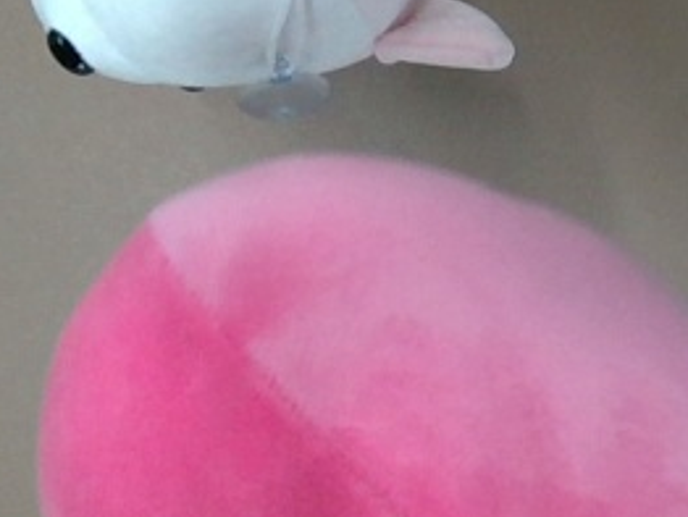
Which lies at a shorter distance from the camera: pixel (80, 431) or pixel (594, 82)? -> pixel (80, 431)
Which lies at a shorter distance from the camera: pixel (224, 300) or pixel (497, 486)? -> pixel (497, 486)
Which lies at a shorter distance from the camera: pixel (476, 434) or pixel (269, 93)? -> pixel (476, 434)
